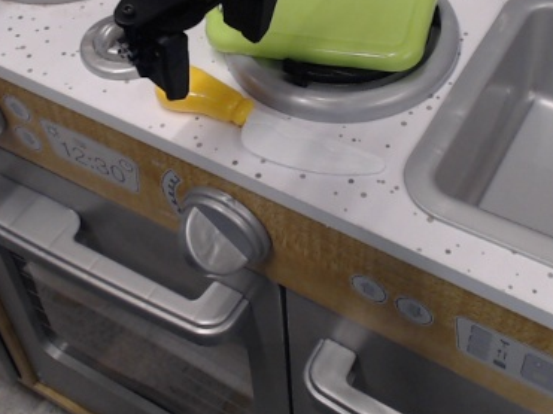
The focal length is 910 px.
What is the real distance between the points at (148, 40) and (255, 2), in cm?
7.0
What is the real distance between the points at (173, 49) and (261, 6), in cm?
6.4
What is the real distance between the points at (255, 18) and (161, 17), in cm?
7.0
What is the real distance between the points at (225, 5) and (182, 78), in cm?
6.2
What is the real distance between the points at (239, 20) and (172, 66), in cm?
7.1
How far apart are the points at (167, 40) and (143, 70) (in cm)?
4.6
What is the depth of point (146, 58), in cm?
40.5
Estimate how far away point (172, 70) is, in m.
0.405
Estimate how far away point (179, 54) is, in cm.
40.2
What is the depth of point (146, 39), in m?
0.394
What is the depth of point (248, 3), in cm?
45.0
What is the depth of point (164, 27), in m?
0.395
